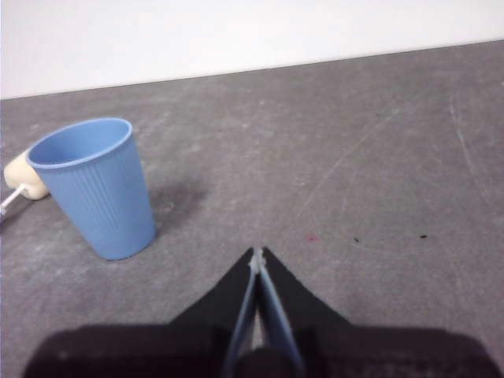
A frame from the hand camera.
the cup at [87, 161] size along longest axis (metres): 0.119
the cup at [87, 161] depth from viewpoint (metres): 0.241
